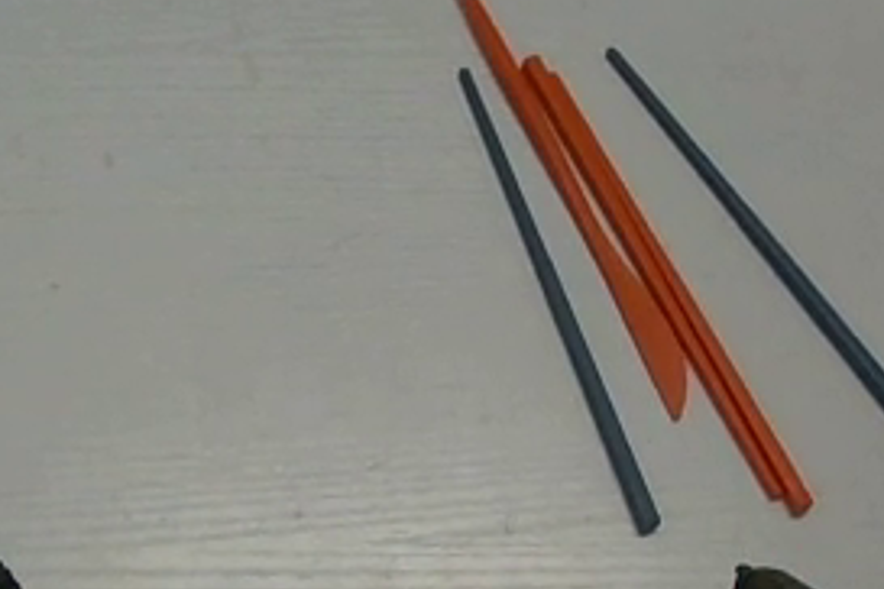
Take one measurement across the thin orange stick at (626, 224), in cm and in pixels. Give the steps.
True size ≈ 19.4 cm
Endpoints: (528, 60), (800, 512)
Apparent size = √((800 − 528)² + (512 − 60)²) = 528 px
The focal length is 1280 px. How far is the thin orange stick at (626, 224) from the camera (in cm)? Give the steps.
Distance = focal length × true size / apparent size = 1280 × 19.4 / 528 = 47.0 cm
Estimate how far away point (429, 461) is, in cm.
42.0
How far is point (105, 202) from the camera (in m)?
0.442
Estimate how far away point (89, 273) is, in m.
0.432
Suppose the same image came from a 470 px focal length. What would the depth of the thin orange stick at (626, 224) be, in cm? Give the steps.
Distance = focal length × true size / apparent size = 470 × 19.4 / 528 = 17.3 cm
